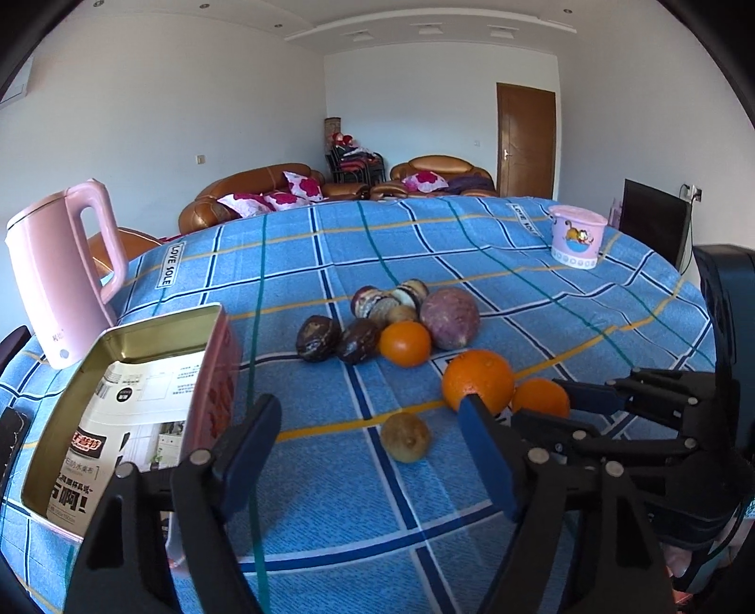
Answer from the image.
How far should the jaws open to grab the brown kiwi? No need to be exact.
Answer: 1 inch
